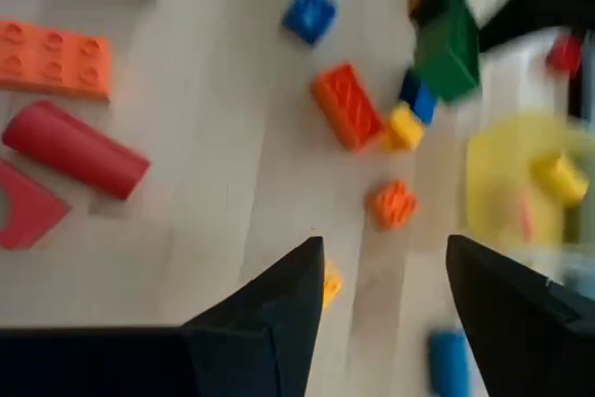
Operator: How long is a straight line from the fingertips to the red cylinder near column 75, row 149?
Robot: It's 17.7 centimeters.
